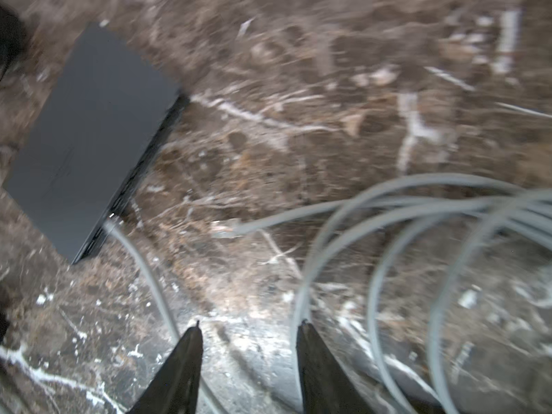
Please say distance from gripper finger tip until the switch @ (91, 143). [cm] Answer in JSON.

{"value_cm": 18.1}

